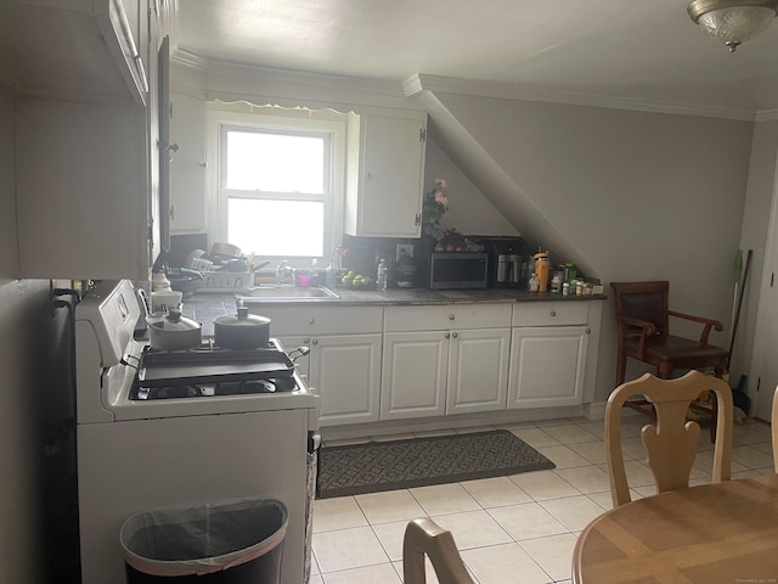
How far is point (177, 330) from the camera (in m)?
1.947
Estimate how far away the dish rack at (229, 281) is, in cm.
346.7
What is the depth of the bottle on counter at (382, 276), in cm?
379.7
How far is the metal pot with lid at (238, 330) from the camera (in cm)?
204.3
